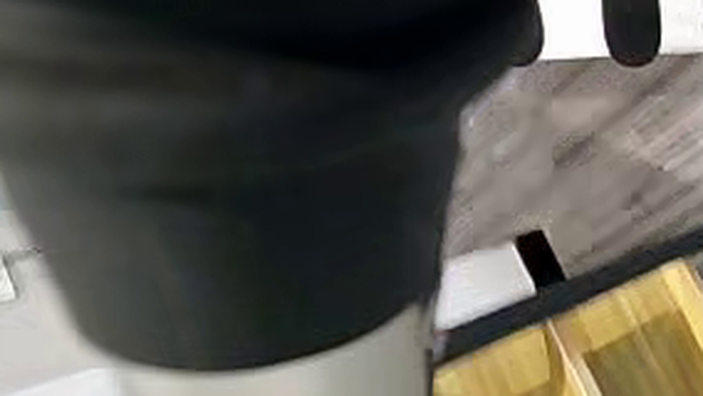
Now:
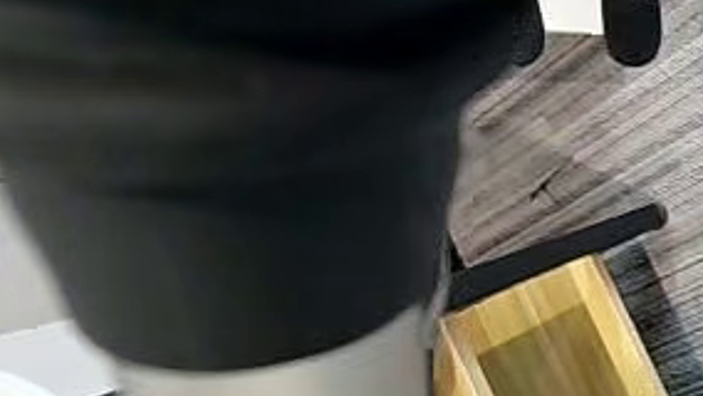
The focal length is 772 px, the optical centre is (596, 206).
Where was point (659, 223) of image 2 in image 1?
out of view
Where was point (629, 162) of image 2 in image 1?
out of view
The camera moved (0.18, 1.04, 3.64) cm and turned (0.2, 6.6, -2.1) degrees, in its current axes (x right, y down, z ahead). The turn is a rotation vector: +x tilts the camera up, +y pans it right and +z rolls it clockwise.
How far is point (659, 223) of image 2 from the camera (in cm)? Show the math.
Same point in image 1: out of view, so can't triangulate
Depth by eye ~ 75.3 cm
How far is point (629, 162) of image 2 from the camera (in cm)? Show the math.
Same point in image 1: out of view, so can't triangulate
Depth by eye ~ 76.5 cm
